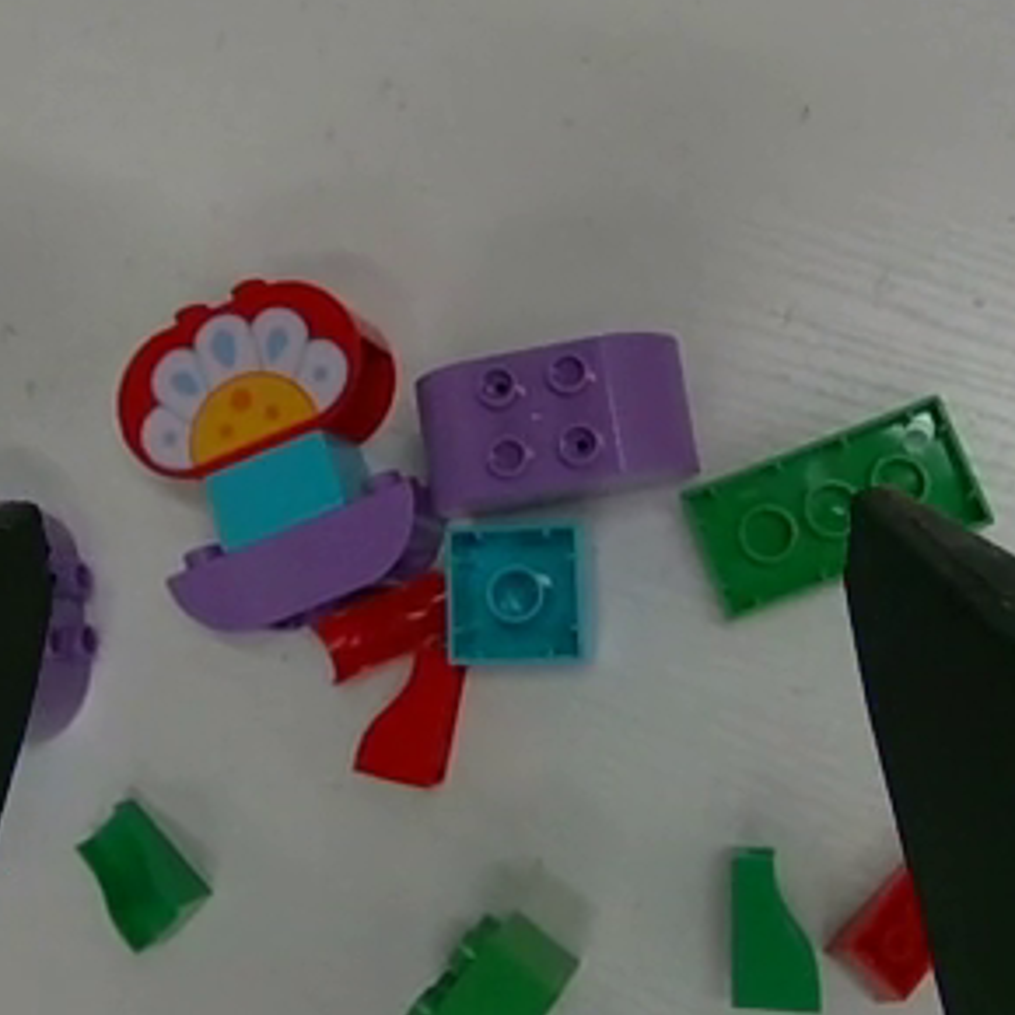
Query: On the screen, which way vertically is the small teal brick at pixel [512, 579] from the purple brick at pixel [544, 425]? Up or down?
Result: Down
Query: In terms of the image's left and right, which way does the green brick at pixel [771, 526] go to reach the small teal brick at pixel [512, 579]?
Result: Left
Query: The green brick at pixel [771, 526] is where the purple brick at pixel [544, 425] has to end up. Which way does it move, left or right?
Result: Right
